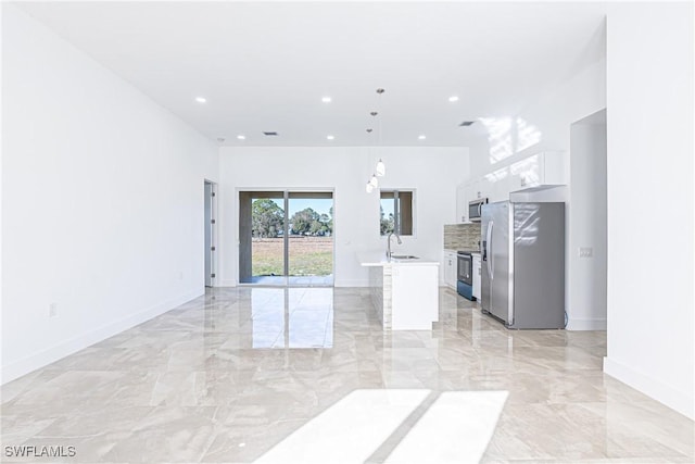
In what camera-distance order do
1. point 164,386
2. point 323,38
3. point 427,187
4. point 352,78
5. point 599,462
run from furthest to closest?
point 427,187 > point 352,78 > point 323,38 > point 164,386 > point 599,462

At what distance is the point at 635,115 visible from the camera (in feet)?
9.99

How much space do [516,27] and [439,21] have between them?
0.75m

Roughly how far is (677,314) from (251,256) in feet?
24.7

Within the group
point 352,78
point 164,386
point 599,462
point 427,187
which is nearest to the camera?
point 599,462

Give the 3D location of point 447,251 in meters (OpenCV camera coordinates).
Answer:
(2.17, 0.42, 8.40)

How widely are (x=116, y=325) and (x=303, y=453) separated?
141 inches

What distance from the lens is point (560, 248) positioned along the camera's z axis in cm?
492

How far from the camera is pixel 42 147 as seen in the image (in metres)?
3.55

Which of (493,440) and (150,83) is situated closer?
(493,440)

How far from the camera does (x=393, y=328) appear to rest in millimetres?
4832

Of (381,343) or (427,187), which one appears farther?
(427,187)

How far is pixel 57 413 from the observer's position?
102 inches

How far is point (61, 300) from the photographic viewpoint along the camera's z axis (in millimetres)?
3766

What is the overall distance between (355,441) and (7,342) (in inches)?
117

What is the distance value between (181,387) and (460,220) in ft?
21.3

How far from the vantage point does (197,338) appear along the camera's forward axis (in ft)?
14.7

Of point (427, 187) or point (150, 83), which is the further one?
point (427, 187)

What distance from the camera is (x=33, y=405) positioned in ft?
8.87

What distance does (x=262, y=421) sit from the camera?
8.11 feet

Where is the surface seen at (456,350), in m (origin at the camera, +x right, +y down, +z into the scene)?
(1.12, 1.22, 4.00)

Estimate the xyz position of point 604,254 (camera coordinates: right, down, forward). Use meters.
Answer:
(3.26, 0.29, 4.95)

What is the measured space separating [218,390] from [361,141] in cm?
614
